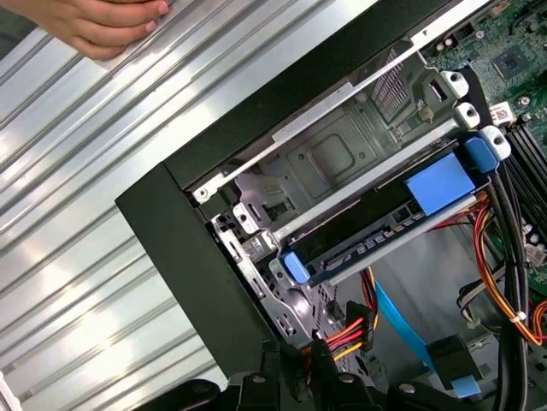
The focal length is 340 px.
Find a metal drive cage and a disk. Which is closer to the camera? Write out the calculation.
Metal drive cage: at (325, 154), depth: about 32.3 cm
Disk: at (367, 248), depth: about 17.8 cm
Depths: 17.8 < 32.3
Closer to the camera: disk
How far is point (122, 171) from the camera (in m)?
0.36
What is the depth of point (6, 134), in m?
0.38
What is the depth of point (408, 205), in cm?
17.1
